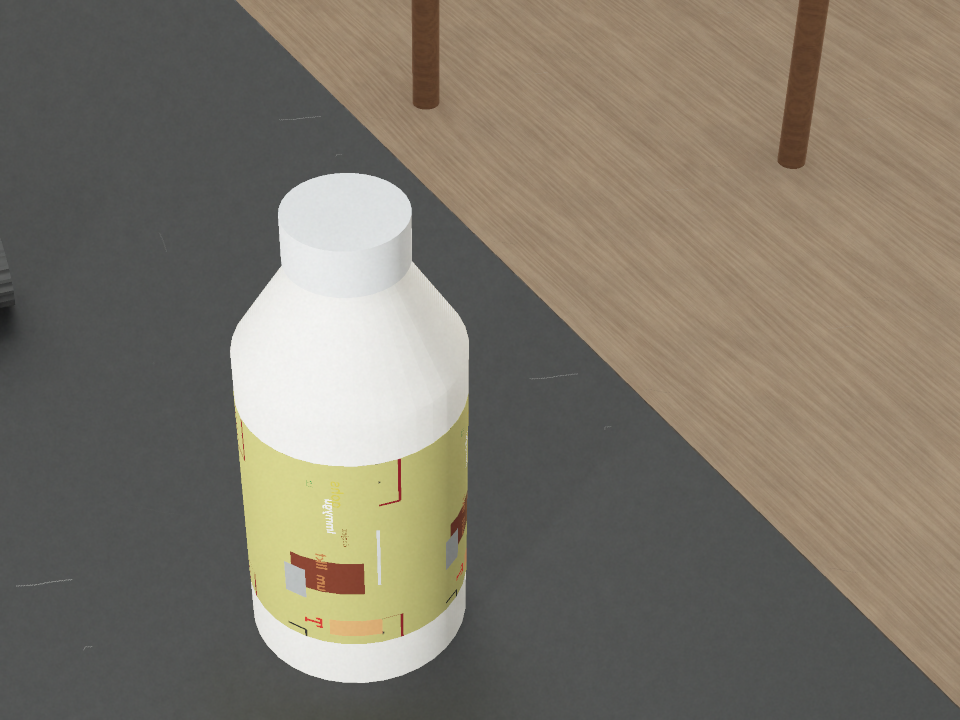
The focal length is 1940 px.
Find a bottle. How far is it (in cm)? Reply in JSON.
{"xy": [353, 440], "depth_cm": 44.3}
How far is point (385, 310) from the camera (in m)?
0.44
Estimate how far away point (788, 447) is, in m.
1.62
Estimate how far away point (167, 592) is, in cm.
52.1
